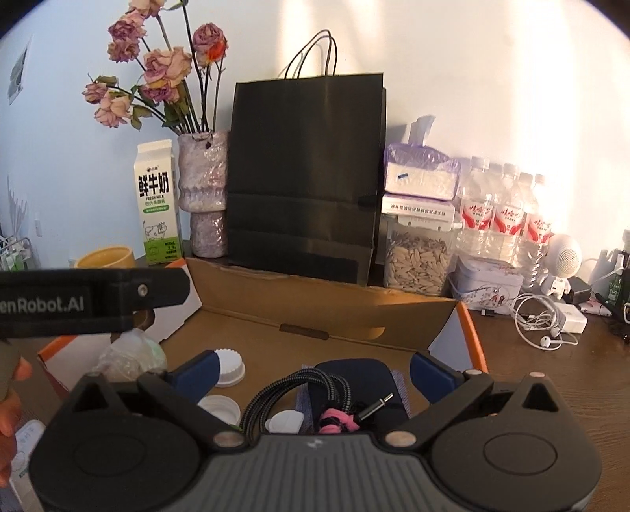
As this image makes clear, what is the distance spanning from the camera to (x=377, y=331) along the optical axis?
0.312 metres

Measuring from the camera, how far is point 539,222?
0.393 meters

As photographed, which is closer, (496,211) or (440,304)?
(440,304)

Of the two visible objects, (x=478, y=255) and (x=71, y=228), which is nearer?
(x=478, y=255)

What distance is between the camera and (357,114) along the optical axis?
363 mm

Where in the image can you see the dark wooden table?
(555, 376)

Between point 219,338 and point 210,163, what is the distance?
1.036 ft

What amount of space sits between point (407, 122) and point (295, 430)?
0.492 m

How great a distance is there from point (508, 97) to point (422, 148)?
255 millimetres

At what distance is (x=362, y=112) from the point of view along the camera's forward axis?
1.177 ft

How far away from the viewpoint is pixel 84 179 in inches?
28.82

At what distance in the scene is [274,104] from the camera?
1.305ft

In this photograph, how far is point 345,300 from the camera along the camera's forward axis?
0.306 m

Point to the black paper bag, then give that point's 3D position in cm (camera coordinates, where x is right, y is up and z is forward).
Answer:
[303, 177], at (-1.9, 16.3, 43.0)

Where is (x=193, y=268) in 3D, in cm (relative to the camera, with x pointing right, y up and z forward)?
(-15.4, 1.9, 34.6)

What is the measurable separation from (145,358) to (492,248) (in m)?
0.518

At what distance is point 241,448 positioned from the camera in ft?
0.171

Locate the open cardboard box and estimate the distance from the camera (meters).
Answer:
(347,315), 0.314 meters

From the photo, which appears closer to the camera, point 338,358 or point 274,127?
point 338,358

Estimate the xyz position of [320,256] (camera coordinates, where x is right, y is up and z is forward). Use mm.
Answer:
(7, 44, 467)
